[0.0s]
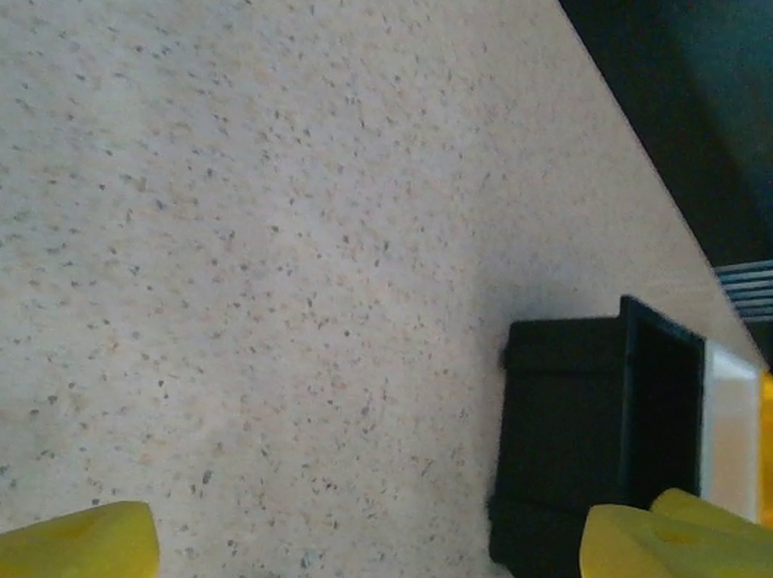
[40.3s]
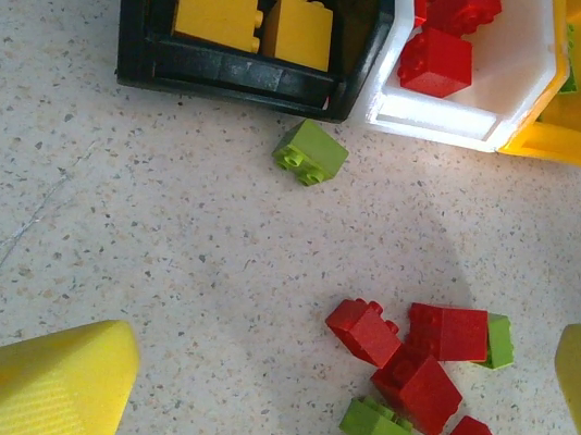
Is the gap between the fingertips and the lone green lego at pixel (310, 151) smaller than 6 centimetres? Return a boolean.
false
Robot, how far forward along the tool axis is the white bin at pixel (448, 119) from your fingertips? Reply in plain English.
To be level with the white bin at pixel (448, 119), the gripper must still advance 19.4 centimetres.
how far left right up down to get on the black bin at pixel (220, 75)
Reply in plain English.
The horizontal and vertical correction to target the black bin at pixel (220, 75) is 6.3 centimetres to the left and 2.8 centimetres up.
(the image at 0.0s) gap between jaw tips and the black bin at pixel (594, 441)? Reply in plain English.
The separation between the fingertips and the black bin at pixel (594, 441) measures 23.8 centimetres.
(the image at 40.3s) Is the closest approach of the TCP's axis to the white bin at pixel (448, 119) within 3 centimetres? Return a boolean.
false
